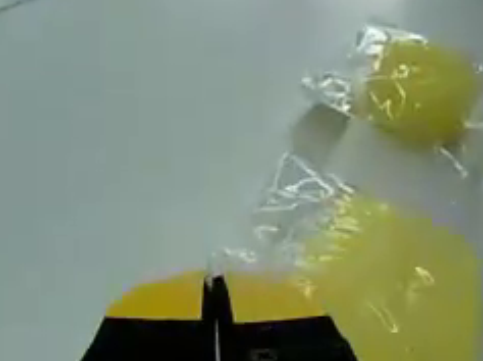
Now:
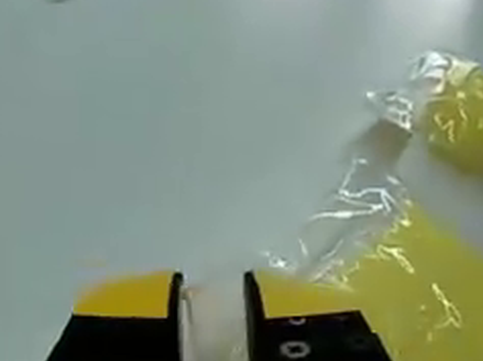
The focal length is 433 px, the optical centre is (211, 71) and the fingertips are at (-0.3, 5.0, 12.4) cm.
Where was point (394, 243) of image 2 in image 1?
[346, 227]
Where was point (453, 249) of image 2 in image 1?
[405, 230]
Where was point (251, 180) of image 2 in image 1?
[197, 173]
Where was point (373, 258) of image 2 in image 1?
[328, 244]
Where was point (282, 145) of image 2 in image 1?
[224, 136]
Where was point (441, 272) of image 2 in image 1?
[395, 254]
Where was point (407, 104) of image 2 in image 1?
[345, 86]
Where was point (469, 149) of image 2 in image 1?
[411, 125]
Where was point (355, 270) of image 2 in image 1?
[313, 258]
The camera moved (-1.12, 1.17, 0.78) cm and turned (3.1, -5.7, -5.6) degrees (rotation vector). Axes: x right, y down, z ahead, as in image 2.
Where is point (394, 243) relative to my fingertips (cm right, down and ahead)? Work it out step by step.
In image 1: (346, 227)
Lens distortion: too large to triangulate
Depth by eye ≈ 14.1 cm
Right of the camera ≈ 6.8 cm
Down from the camera ≈ 6.4 cm
From the fingertips = (right, down, depth) - fingertips = (6.8, 6.4, 14.1) - (-0.3, 5.0, 12.4) = (7.1, 1.4, 1.7) cm
Between the fingers? no
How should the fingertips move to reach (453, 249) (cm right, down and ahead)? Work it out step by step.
In image 1: (405, 230)
Lens distortion: too large to triangulate
Depth by eye ≈ 13.9 cm
Right of the camera ≈ 9.4 cm
Down from the camera ≈ 6.9 cm
From the fingertips = (right, down, depth) - fingertips = (9.4, 6.9, 13.9) - (-0.3, 5.0, 12.4) = (9.7, 1.9, 1.5) cm
Between the fingers? no
